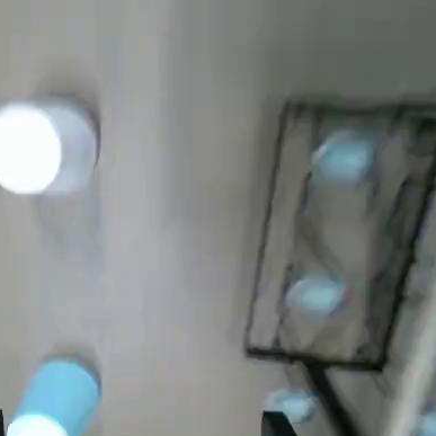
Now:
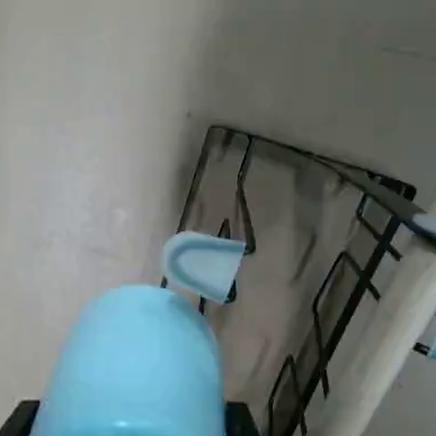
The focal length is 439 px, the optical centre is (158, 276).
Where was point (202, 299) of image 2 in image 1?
[297, 242]
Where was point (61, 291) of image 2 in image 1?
[183, 258]
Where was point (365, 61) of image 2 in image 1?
[394, 34]
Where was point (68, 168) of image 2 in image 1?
[179, 159]
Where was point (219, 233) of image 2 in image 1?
[302, 187]
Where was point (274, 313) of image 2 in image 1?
[357, 244]
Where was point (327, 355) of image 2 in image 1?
[406, 271]
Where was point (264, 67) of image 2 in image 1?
[318, 54]
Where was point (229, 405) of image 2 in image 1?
on the gripper
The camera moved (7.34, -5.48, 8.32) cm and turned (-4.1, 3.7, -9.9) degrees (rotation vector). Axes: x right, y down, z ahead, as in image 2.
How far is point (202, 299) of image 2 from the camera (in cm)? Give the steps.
Same point in image 1: (297, 242)
Lens distortion: small
Without the rotation = (297, 242) rotated by (4.1, -3.7, 9.9) degrees = (274, 233)
Shift in x = 274 - 202 = 72 px
Pixels from centre = 274 - 158 = 116 px
Depth = (focal length * move right - pixels from centre * move ahead) / shift = (439 * 7.34 - 116 * 8.32) / 72 = (3222.26 - 965.12) / 72 = 2257.14 / 72 = 31.3 cm
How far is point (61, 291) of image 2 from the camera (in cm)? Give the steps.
Same point in image 1: (183, 258)
Lens distortion: small
Without the rotation = (183, 258) rotated by (4.1, -3.7, 9.9) degrees = (160, 229)
Shift in x = 160 - 61 = 99 px
Pixels from centre = 160 - 158 = 2 px
Depth = (focal length * move right - pixels from centre * move ahead) / shift = (439 * 7.34 - 2 * 8.32) / 99 = (3222.26 - 16.64) / 99 = 3205.62 / 99 = 32.4 cm
